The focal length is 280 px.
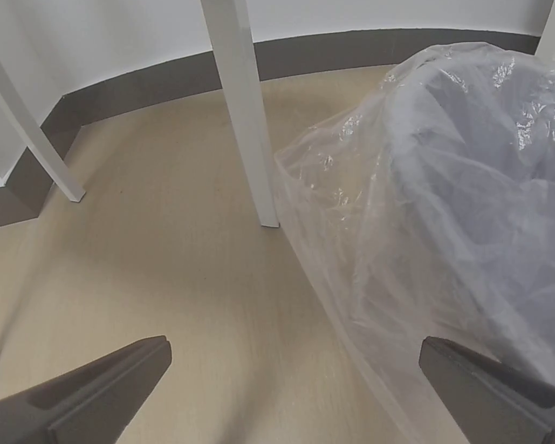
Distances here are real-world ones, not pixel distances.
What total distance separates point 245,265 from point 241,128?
0.175 metres

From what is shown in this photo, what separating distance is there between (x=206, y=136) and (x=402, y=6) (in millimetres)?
524

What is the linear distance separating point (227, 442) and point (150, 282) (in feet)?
0.704

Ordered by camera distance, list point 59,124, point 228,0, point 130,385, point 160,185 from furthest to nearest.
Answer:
point 59,124 → point 160,185 → point 228,0 → point 130,385

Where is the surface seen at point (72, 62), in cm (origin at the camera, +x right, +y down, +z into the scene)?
(-46.1, -34.3, 47.7)

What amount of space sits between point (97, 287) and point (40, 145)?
239 millimetres

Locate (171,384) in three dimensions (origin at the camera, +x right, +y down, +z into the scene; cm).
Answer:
(-11.8, 18.0, 27.6)

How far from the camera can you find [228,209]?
40.6 centimetres

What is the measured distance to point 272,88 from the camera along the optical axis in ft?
1.914

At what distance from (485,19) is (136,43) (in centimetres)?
85.6

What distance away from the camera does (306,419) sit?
0.244 m

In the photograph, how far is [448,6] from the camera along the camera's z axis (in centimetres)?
47.8

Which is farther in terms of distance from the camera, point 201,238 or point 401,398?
point 201,238

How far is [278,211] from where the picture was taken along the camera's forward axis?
361 millimetres

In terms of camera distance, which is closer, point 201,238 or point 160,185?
point 201,238

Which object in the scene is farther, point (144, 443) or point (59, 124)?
point (59, 124)

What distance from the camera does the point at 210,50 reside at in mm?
530

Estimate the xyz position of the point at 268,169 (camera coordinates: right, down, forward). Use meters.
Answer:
(-0.010, -0.057, 0.297)

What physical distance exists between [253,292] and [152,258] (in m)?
0.155

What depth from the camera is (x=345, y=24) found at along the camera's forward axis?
51.5cm

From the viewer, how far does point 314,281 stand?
329mm

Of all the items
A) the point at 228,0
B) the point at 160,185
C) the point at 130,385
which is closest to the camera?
the point at 130,385

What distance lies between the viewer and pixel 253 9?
0.473 metres
